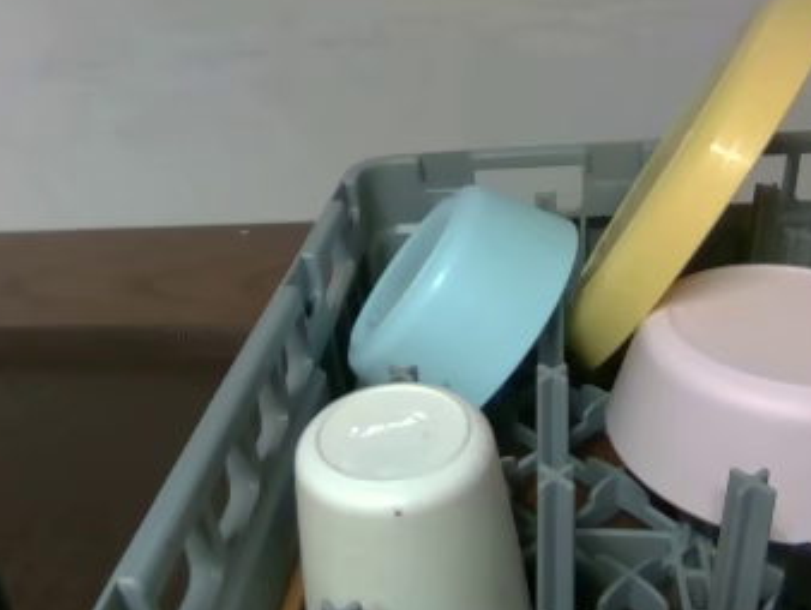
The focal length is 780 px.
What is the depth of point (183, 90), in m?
0.613
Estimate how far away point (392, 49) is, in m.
0.564
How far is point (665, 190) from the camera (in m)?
0.269
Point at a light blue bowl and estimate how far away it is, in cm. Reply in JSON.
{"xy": [461, 303], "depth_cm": 29.7}
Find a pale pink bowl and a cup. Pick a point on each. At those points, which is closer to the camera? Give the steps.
Pale pink bowl: at (785, 375), depth ≈ 24.2 cm
Cup: at (409, 531), depth ≈ 20.0 cm
Compare the depths: 20.0 < 24.2
Closer: cup
